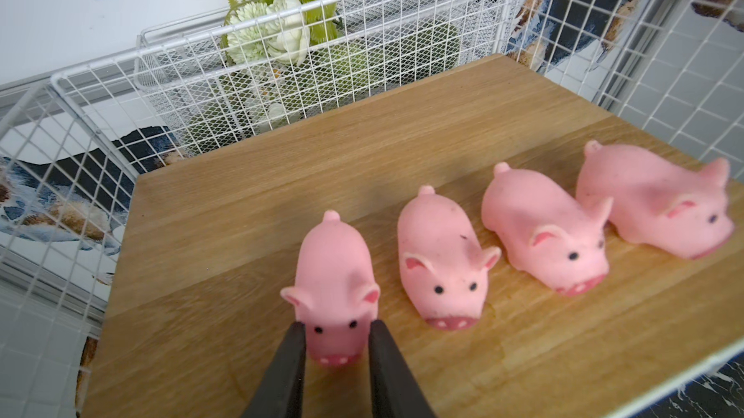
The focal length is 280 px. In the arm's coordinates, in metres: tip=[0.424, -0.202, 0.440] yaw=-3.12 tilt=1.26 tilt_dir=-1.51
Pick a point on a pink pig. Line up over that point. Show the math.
Pink pig: at (669, 210)
Spot straight below the gripper: (339, 336)
Error right in the picture ≈ 0.118 m
Error up in the picture ≈ 0.029 m
Picture right, in the arm's axes = (cos(yaw), sin(yaw)) = (cos(-3.12), sin(-3.12)) = (-1.000, -0.022)
Picture up, in the arm's axes = (-sin(yaw), cos(yaw)) = (0.022, -1.000)
Move = error right × picture right + error up × picture up = 0.118 × (-1.000, -0.022) + 0.029 × (0.022, -1.000) = (-0.117, -0.032) m
New position = tip + move = (0.424, -0.202) + (-0.117, -0.032) = (0.307, -0.234) m
Length of the move = √((-0.117)² + (-0.032)²) = 0.121 m
Lined up already (within 0.02 m)? 0.121 ≥ 0.02, so no
